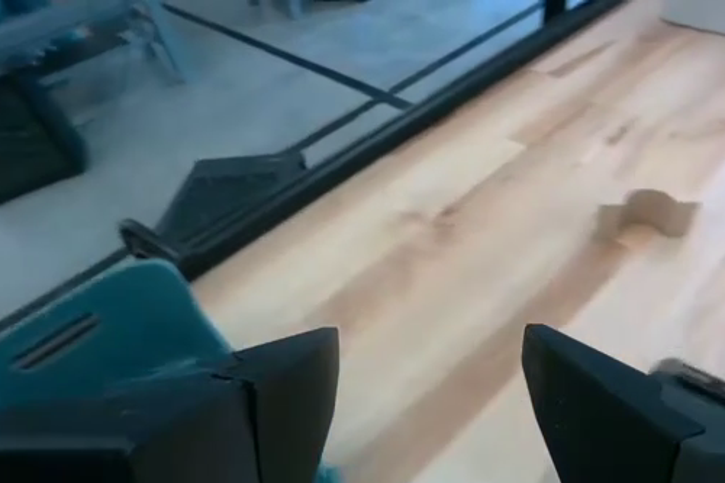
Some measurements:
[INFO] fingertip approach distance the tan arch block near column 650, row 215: 220 mm
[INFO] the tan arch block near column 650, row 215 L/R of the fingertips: Right
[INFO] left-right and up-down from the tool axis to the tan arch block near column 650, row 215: Right 172 mm, down 22 mm
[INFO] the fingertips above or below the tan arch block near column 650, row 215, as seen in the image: Below
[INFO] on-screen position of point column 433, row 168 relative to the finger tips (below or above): Above
